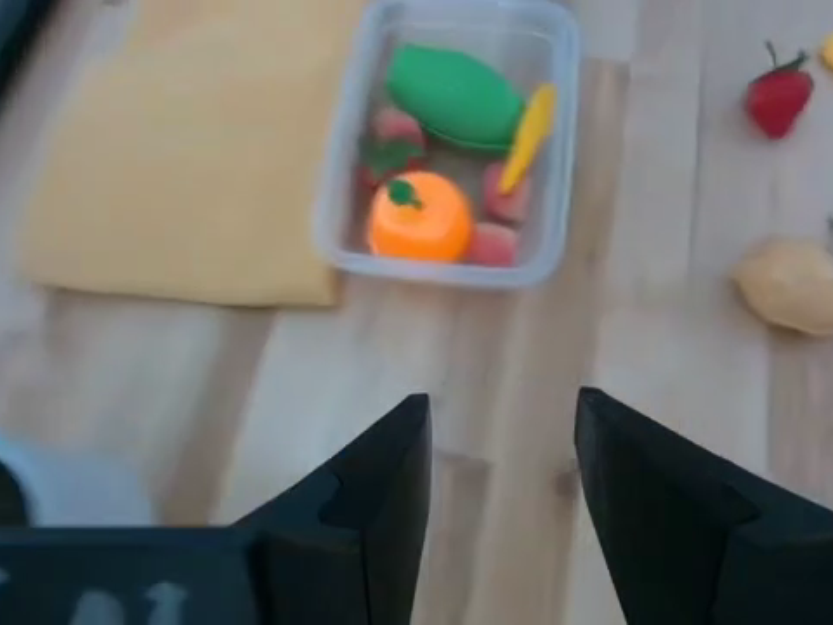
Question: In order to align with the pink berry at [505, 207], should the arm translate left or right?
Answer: Looks like right.

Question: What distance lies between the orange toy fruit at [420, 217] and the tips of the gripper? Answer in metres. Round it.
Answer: 0.18m from the fingertips.

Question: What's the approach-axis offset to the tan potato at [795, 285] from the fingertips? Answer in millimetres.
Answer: 163mm along the approach axis.

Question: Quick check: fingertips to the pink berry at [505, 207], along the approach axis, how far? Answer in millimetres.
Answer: That'd be 211mm.

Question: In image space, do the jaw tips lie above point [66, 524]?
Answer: Yes.

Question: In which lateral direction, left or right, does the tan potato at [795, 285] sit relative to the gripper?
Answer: My answer: right.

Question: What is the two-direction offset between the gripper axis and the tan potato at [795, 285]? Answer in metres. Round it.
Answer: Move 0.16m to the right and 0.02m down.

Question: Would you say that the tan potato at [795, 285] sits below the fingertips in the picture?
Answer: No.

